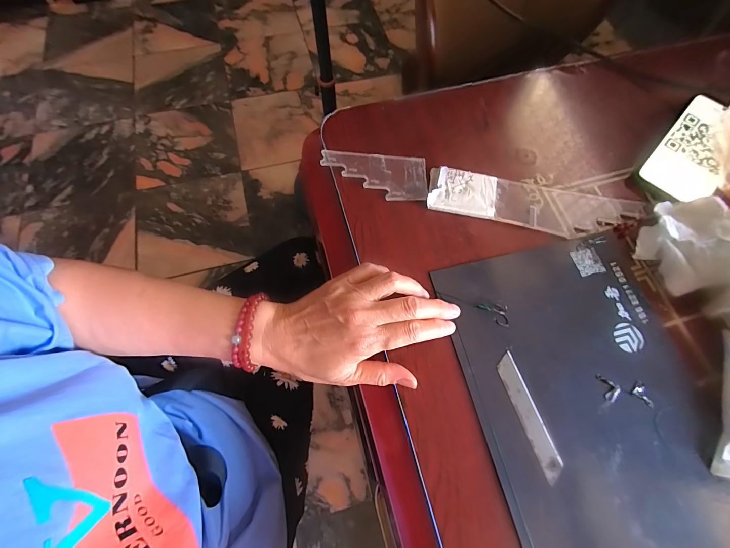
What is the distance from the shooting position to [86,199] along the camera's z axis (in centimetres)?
134.6

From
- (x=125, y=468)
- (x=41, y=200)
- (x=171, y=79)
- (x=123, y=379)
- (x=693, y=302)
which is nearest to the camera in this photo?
(x=125, y=468)

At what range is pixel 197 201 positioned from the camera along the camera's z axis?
131.8 centimetres

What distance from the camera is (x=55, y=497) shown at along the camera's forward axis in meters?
0.181

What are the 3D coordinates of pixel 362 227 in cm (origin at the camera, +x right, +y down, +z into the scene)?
(-0.2, -5.0, 34.7)

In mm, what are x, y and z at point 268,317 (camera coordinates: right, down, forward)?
(-87, 39, 292)

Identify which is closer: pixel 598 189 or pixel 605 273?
pixel 605 273

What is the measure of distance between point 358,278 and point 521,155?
264mm

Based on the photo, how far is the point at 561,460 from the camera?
0.272 meters

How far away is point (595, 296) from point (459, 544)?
0.849ft

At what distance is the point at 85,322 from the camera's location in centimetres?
28.1

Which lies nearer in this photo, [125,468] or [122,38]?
[125,468]

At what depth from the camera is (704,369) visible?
302 millimetres

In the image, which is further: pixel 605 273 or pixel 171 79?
pixel 171 79

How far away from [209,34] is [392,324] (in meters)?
2.338

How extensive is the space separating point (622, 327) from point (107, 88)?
2.229 meters

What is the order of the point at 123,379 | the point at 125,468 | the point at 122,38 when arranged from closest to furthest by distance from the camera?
1. the point at 125,468
2. the point at 123,379
3. the point at 122,38

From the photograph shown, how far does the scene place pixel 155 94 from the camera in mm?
1600

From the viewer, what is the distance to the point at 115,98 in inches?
62.28

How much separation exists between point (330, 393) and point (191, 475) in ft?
2.633

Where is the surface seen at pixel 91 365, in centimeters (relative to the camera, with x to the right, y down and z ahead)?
(-22.9, 7.7, 27.1)

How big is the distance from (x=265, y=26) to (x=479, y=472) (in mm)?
2467

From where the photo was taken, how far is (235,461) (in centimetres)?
38.6
